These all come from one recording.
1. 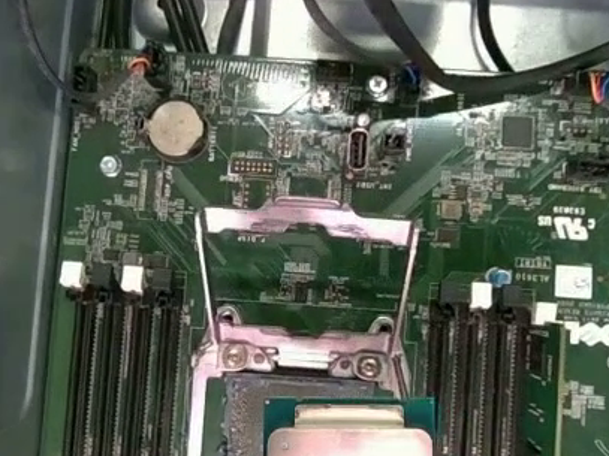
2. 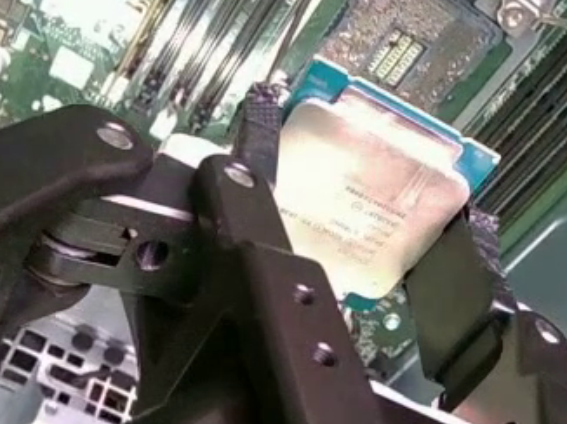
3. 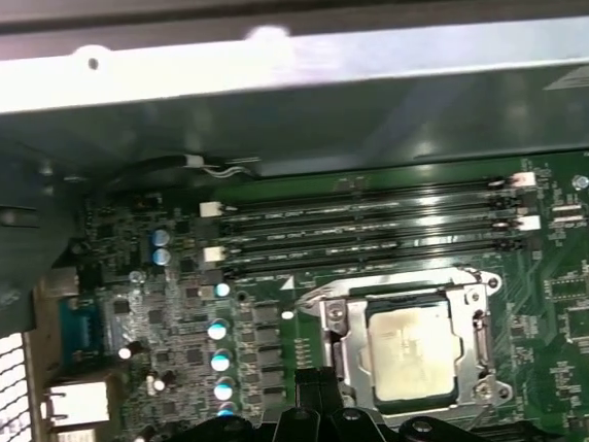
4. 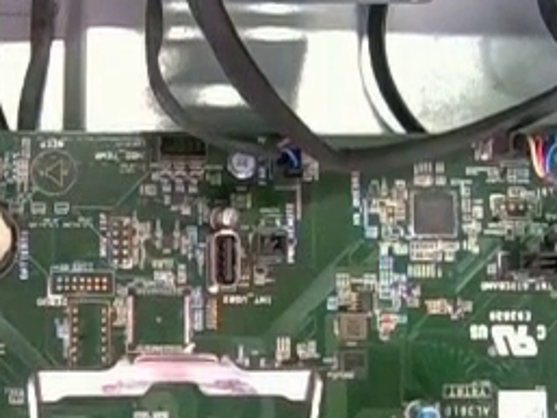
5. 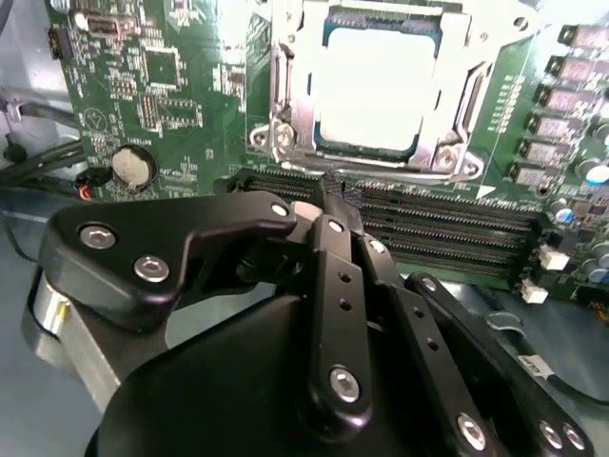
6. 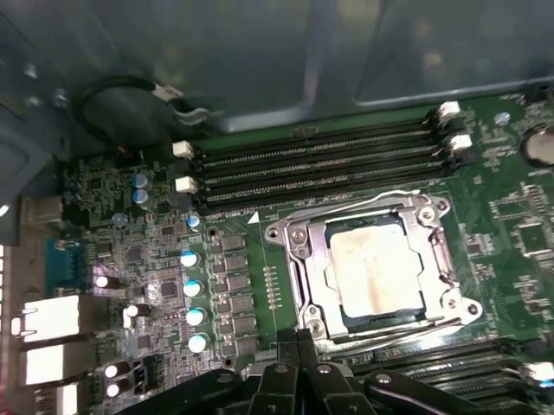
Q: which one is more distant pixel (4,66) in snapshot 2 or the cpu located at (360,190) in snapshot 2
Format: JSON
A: {"estimate": "pixel (4,66) in snapshot 2"}
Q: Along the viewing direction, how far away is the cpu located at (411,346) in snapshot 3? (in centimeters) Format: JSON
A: {"estimate_cm": 19.5}
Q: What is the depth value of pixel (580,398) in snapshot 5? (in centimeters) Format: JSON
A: {"estimate_cm": 14.4}
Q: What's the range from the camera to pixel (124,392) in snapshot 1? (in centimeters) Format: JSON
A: {"estimate_cm": 20.7}
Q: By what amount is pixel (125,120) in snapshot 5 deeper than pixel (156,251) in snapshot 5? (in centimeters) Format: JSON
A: {"estimate_cm": 10.7}
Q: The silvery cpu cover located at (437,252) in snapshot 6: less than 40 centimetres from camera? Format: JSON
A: {"estimate": true}
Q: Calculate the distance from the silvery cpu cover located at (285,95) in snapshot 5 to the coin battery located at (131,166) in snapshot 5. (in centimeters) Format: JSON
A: {"estimate_cm": 8.9}
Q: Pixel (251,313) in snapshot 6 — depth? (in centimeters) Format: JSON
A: {"estimate_cm": 17.4}
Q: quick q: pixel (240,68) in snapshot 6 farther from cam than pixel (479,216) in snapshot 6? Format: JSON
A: {"estimate": false}
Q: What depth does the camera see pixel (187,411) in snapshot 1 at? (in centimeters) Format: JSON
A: {"estimate_cm": 20.6}
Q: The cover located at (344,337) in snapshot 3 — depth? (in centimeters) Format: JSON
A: {"estimate_cm": 19.6}
